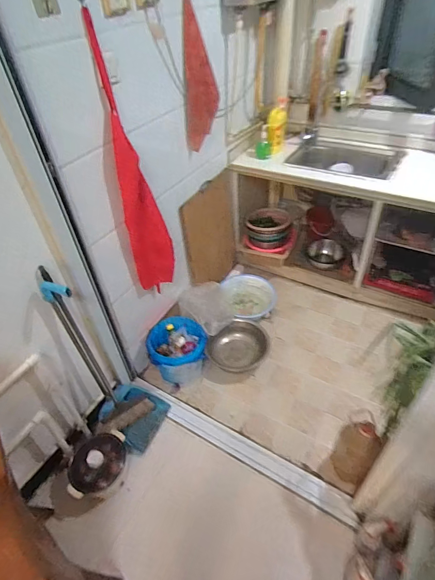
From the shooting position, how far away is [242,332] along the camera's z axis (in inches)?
73.30

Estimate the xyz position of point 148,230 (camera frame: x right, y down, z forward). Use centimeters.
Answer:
(-28.7, -24.7, 145.6)

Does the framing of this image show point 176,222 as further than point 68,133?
Yes

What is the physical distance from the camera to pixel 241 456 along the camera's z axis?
4.841 feet

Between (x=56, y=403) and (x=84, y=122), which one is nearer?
(x=84, y=122)

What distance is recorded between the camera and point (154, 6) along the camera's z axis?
116.5 cm

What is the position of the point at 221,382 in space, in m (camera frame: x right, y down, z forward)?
(0.019, 0.466, 1.781)

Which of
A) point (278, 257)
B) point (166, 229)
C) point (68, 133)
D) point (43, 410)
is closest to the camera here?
point (68, 133)

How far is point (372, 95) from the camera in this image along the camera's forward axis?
185.7cm

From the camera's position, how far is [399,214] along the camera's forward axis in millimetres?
1885

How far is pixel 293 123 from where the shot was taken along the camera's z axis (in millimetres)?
2070

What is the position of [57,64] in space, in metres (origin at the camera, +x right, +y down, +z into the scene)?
(-0.452, -0.639, 0.982)

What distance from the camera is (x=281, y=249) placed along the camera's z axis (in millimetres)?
2184

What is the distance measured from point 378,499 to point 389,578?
23.4 cm

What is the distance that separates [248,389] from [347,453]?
0.558 m

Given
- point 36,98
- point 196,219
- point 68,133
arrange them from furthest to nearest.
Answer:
point 196,219 → point 68,133 → point 36,98

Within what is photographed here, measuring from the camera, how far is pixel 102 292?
1.401 meters

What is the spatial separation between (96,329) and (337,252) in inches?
59.54

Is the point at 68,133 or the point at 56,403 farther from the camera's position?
the point at 56,403

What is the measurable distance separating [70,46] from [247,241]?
4.820 ft

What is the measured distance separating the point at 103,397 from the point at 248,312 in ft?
3.173

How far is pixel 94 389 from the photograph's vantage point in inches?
60.73

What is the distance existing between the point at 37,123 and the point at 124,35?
0.435 metres
